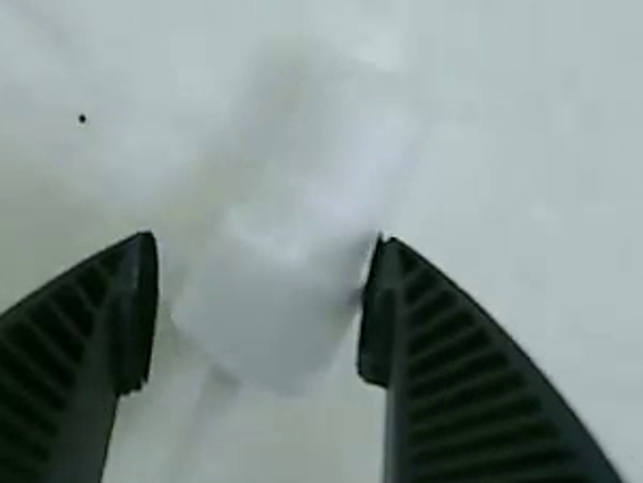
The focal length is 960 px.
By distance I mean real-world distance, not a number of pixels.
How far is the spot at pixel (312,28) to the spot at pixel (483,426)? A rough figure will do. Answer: 3 inches or so.
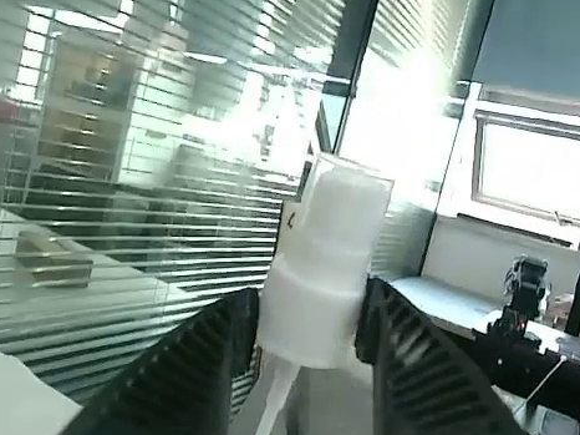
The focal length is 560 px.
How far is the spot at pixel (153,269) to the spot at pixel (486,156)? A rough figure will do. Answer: 44 inches or so.
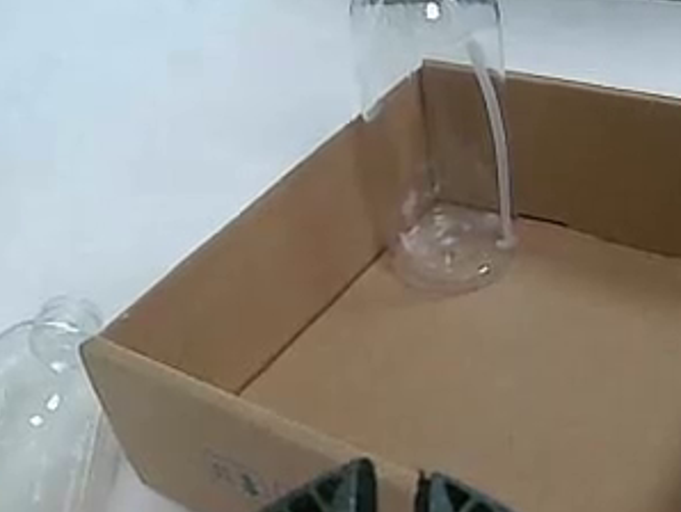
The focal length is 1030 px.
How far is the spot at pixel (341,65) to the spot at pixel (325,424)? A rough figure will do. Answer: 9 inches or so.
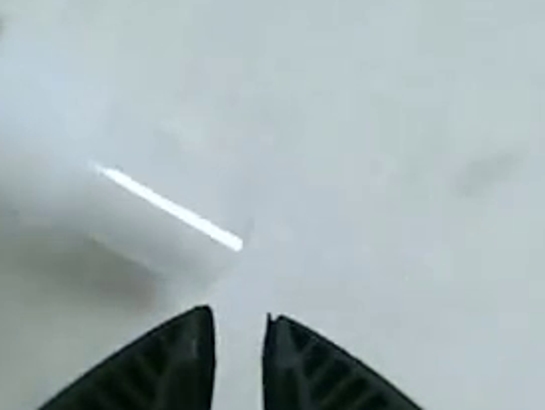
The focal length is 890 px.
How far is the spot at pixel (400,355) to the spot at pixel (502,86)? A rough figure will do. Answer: 2 inches or so.
